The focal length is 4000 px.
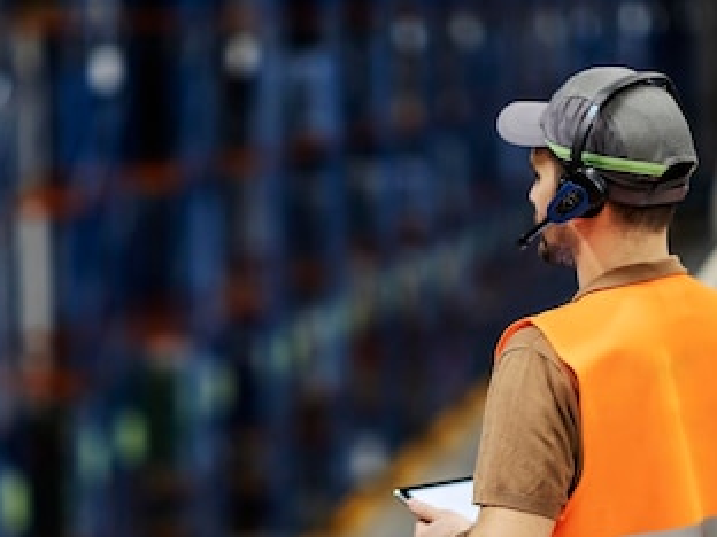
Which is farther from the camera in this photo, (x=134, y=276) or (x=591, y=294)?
(x=134, y=276)

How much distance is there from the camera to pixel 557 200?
5.32 metres

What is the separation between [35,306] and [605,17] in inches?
1122

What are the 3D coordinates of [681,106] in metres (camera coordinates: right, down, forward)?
(0.45, -0.23, 5.61)

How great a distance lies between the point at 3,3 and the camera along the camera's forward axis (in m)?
17.7

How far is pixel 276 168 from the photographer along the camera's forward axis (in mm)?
24679

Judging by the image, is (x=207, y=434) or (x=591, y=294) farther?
(x=207, y=434)

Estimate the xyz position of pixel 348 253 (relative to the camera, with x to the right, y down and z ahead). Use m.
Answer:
(-0.07, -0.10, 27.91)

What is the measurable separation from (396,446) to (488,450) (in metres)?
24.7

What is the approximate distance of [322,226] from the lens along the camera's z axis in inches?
1058

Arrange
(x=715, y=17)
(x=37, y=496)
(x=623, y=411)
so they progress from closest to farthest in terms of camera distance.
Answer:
(x=623, y=411) → (x=37, y=496) → (x=715, y=17)

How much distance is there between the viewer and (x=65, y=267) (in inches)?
752

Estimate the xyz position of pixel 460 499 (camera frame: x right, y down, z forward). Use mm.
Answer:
(144, 326, 5656)

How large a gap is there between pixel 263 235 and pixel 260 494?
168cm

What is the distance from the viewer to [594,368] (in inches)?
204

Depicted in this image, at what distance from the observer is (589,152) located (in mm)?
5262

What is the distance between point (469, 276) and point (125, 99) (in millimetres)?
13257

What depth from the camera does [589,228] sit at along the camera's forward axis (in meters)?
5.39

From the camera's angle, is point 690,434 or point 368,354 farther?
point 368,354

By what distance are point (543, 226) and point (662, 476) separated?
38cm

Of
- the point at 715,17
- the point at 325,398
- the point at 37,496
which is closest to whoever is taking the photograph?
the point at 37,496

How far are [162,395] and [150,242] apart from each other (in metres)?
0.97

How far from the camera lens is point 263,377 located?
24.8 metres
